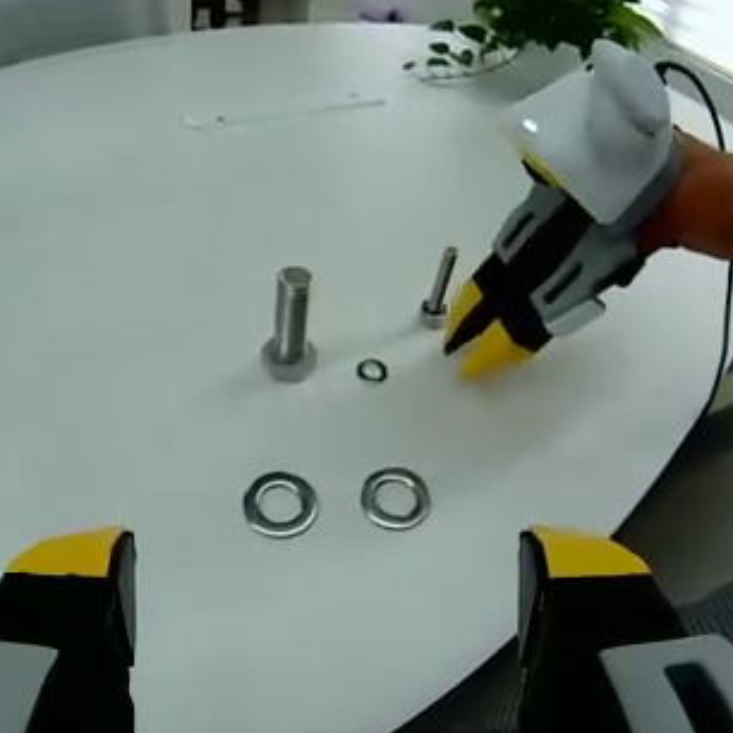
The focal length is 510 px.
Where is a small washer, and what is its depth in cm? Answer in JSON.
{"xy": [279, 482], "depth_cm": 24.9}
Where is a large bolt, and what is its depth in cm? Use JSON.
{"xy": [291, 353], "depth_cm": 29.3}
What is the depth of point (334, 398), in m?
0.293
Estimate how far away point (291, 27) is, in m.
1.097
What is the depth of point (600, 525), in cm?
23.6
